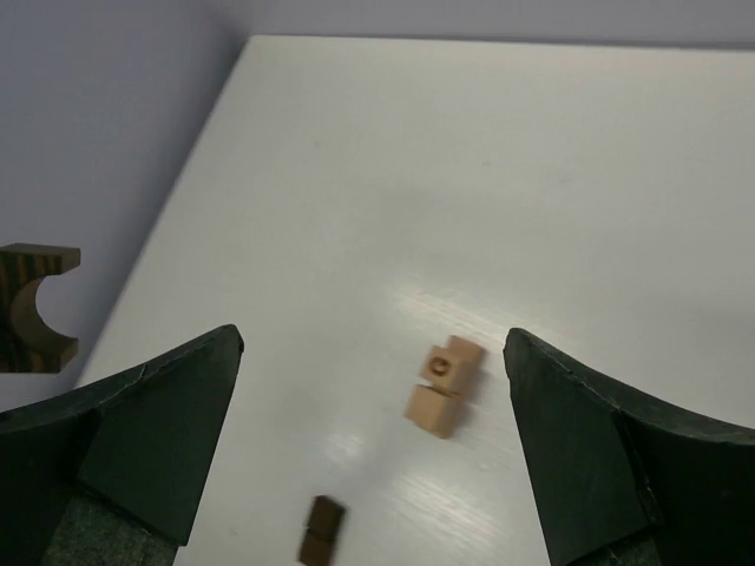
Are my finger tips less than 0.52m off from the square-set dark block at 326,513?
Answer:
Yes.
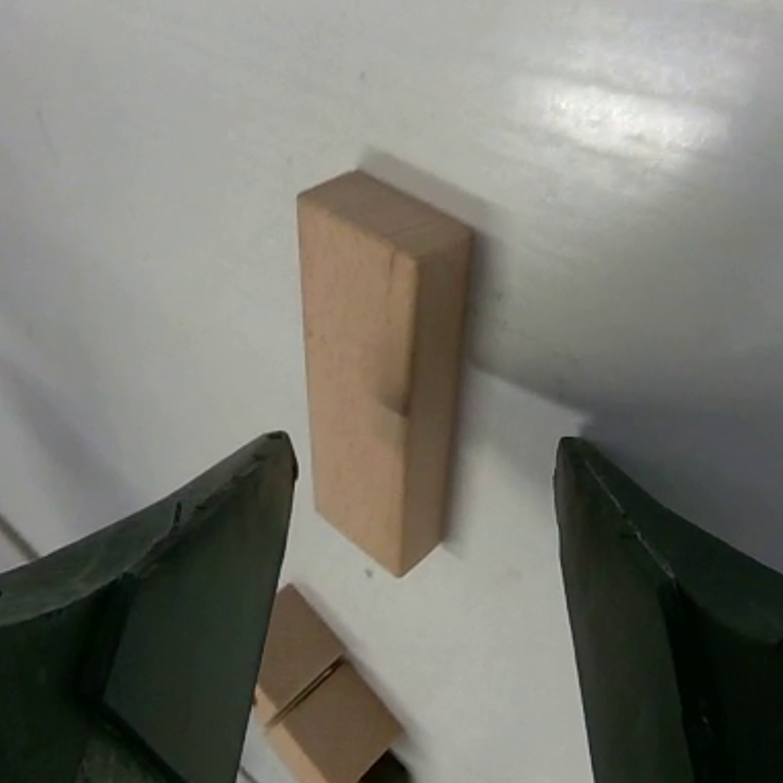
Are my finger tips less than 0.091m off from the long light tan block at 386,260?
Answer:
Yes.
